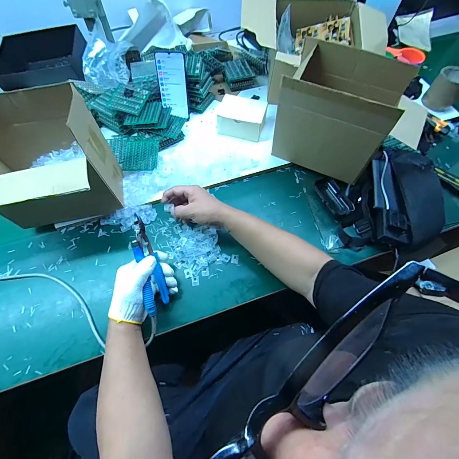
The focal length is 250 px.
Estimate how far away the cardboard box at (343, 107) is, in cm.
57.5
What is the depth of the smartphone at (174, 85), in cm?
66.8
